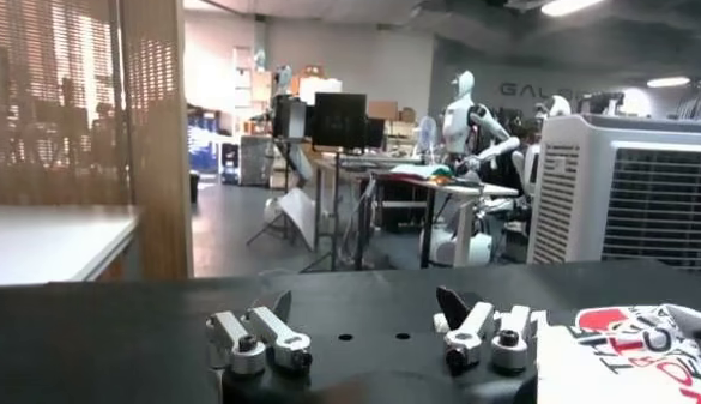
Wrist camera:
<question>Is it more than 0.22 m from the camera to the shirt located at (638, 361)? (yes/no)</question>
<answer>yes</answer>
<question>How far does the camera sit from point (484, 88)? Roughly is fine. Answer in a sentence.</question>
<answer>From the lens, point (484, 88) is about 7.2 m away.</answer>
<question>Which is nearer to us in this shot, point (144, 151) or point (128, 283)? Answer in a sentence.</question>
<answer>In the comparison between point (144, 151) and point (128, 283), the closer to the camera is point (128, 283).</answer>
